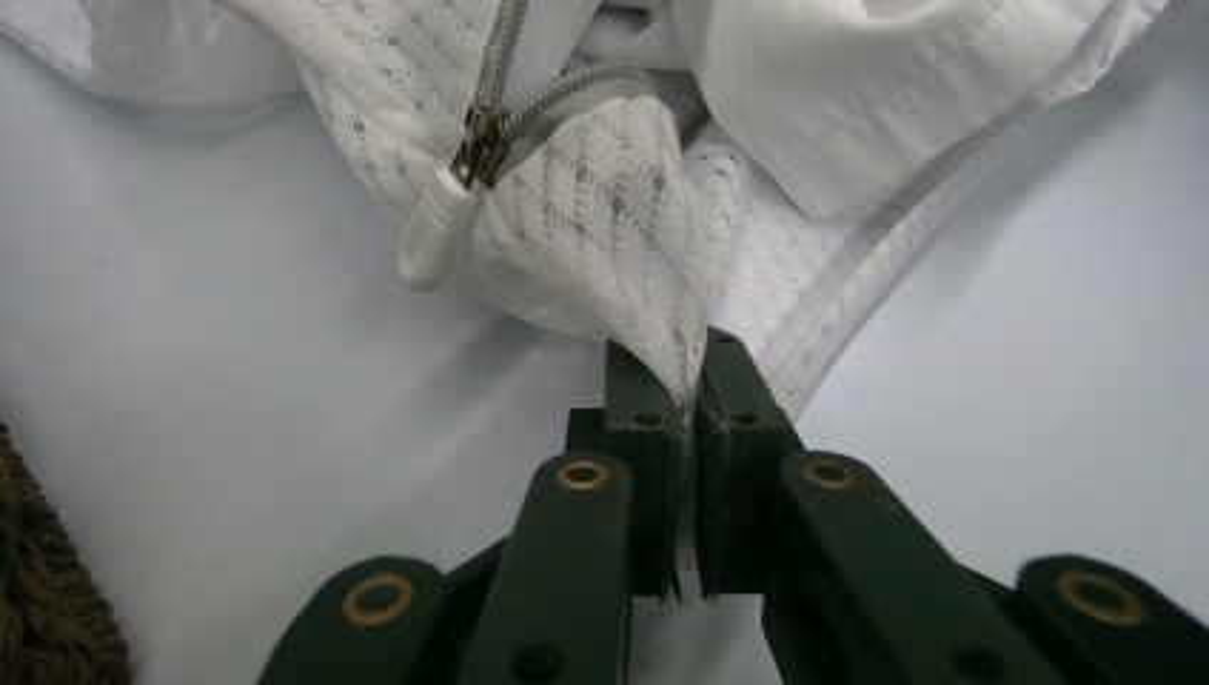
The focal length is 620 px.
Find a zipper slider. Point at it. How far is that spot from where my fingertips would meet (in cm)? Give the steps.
Where the fingertips would meet: at (658, 384), depth ≈ 11.4 cm
Zipper slider: at (443, 221), depth ≈ 8.2 cm
Ahead = object depth - fingertip depth = 8.2 - 11.4 = -3.2 cm
Right of the fingertips ≈ -3.1 cm
Down from the fingertips ≈ -2.3 cm
Total distance = √(ahead² + right² + down²) = √((-3.2)² + (-3.1)² + (-2.3)²) = 5.0 cm
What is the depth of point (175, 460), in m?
0.106
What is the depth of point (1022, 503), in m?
0.110
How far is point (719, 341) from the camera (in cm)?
9.4
